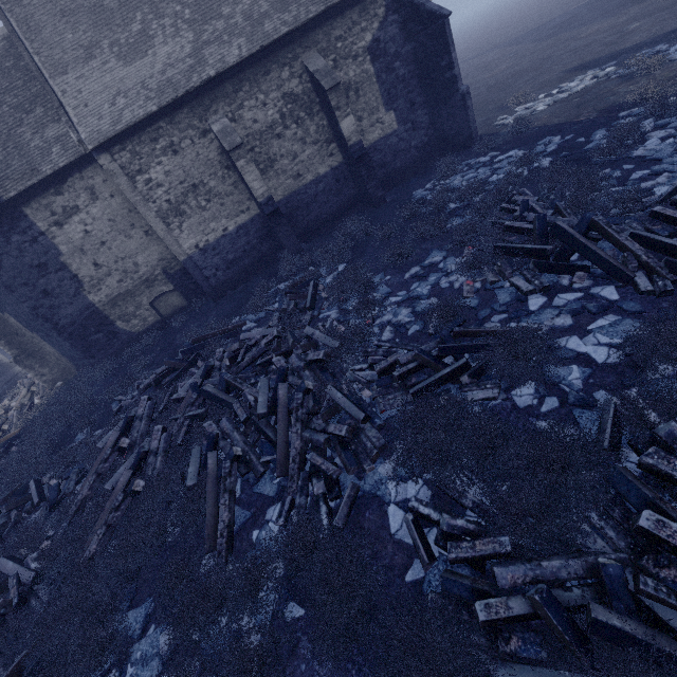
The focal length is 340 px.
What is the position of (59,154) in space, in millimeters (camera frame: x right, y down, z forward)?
(-9888, -6510, 12008)

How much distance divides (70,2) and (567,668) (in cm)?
2057

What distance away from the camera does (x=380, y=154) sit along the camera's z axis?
15.3 metres

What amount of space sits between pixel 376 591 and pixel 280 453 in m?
2.89

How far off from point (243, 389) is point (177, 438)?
182cm

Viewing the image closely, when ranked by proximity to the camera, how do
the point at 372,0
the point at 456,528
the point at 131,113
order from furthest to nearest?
the point at 372,0 → the point at 131,113 → the point at 456,528

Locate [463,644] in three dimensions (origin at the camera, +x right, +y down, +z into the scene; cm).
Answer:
(124, 303, 335)

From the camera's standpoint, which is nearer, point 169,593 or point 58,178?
point 169,593

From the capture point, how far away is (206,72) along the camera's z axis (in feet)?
38.9

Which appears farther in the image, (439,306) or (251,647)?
(439,306)

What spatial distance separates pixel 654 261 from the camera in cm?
558

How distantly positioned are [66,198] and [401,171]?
13.9 meters

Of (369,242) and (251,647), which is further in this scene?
(369,242)

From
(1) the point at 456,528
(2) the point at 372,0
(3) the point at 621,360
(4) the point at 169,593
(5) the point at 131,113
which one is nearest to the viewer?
(1) the point at 456,528

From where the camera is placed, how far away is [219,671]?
4.02 m

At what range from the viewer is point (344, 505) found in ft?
16.3

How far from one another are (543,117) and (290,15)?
34.7 feet

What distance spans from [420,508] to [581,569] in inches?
68.8

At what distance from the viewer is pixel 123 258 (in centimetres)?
1430

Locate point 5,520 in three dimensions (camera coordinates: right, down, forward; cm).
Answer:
(-845, 464, 860)

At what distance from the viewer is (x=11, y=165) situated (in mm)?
12039

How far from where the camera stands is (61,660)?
495 centimetres

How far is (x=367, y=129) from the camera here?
14.7 m
